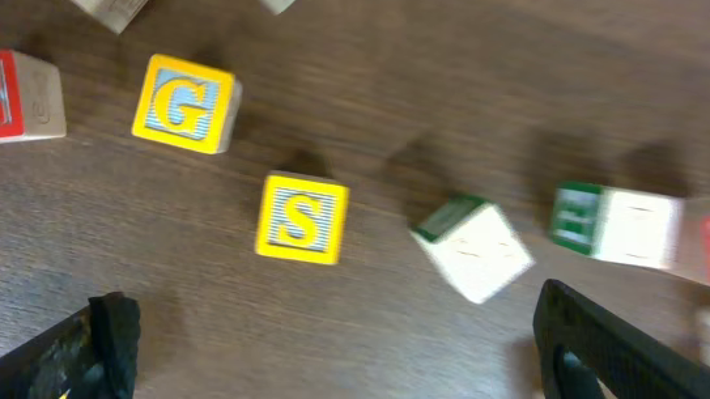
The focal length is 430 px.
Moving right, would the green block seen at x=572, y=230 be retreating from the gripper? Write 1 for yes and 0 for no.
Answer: 1
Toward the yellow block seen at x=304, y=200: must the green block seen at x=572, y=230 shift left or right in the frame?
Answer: left
